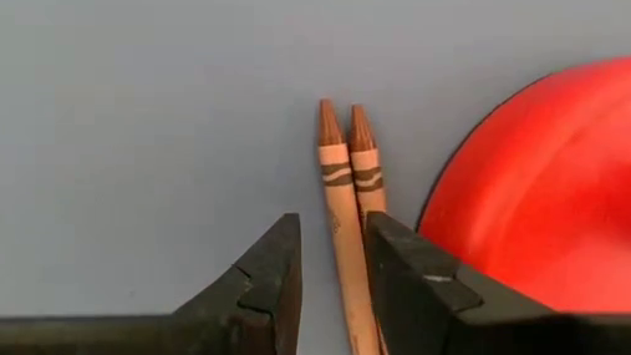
Could you tell me how far apart the surface at 609,255 and the surface at 197,118 really are?

The Euclidean distance from the surface at 609,255 to the surface at 197,118 measures 4.7 in.

How far away does the surface at 219,246 sit from the point where this was shot?

The surface at 219,246 sits 4.7 in from the camera.

Looking at this photo, what's the depth of the surface at 197,118?

The camera's distance to the surface at 197,118 comes out to 4.5 in.

the depth at the surface at 62,25?

The camera's distance to the surface at 62,25 comes out to 4.2 in.

Please report the distance between the lens and the surface at 609,255.

The surface at 609,255 appears at a camera distance of 4.5 in.

